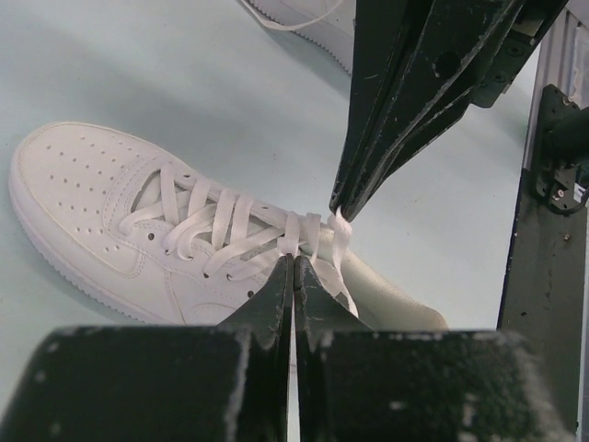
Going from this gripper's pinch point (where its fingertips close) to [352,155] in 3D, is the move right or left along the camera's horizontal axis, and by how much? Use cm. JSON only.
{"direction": "right", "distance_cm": 2.5}

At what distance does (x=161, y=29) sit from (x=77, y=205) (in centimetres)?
19.1

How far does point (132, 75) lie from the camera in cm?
28.7

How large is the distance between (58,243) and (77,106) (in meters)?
0.117

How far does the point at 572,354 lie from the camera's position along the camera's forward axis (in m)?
0.400

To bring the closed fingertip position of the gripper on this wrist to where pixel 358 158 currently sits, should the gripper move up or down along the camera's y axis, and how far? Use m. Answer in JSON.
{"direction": "up", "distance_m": 0.044}

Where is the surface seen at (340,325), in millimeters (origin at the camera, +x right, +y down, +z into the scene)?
(10, 23, 82)

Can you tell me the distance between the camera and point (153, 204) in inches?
7.81

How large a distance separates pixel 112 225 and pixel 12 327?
3.85 inches

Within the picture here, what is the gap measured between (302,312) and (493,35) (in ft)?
0.364

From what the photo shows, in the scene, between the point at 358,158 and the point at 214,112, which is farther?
the point at 214,112

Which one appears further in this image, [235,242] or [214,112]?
[214,112]

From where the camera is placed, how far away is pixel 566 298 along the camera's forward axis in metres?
0.420

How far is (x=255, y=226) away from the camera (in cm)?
19.5

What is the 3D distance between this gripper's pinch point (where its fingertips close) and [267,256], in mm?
36

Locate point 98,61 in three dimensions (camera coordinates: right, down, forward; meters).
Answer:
(-0.156, -0.128, 0.280)

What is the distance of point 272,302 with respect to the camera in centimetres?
9.7

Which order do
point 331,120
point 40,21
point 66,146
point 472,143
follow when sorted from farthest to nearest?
point 472,143, point 331,120, point 40,21, point 66,146

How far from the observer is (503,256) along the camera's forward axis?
40.2 cm

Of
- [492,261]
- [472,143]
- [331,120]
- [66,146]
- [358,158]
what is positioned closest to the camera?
[358,158]

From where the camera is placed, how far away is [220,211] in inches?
7.57

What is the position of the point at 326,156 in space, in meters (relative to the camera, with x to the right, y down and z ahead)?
(0.027, -0.064, 0.340)

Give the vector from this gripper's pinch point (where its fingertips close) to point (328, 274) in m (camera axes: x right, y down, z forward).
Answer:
(0.017, 0.009, 0.035)

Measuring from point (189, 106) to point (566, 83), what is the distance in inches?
22.92

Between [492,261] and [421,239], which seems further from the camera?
[492,261]

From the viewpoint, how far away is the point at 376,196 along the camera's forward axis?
1.155ft

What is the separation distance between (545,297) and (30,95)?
0.528 metres
